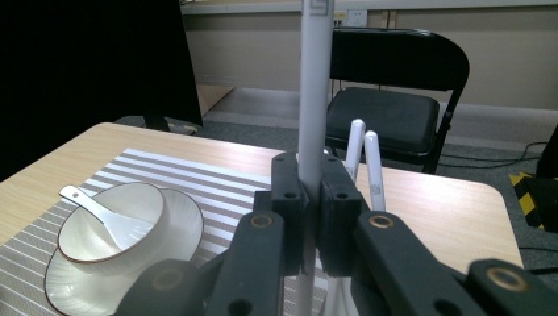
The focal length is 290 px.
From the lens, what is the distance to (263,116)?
1973mm

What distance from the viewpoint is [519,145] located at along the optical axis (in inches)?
56.68

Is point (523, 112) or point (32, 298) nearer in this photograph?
point (32, 298)

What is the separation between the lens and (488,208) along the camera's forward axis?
0.370 meters

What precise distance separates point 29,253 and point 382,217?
493 mm

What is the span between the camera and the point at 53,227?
0.421 metres

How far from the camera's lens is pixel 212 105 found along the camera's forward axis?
216.5 cm

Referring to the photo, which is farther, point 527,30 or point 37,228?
point 527,30

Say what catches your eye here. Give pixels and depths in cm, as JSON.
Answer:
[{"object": "white stick", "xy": [315, 92], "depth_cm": 7.7}]

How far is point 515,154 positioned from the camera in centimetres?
141.6

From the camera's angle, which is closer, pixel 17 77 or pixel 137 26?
pixel 17 77

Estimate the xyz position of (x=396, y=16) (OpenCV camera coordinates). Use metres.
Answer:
(0.515, -0.611, 1.235)

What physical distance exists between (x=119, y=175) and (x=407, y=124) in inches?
33.44

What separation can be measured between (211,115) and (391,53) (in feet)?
5.103

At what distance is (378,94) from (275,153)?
2.549 ft

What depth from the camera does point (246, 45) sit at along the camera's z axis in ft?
5.222

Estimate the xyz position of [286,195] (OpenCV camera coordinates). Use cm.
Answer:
(0.2, 1.1, 8.0)

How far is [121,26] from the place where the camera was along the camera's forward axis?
141.4cm
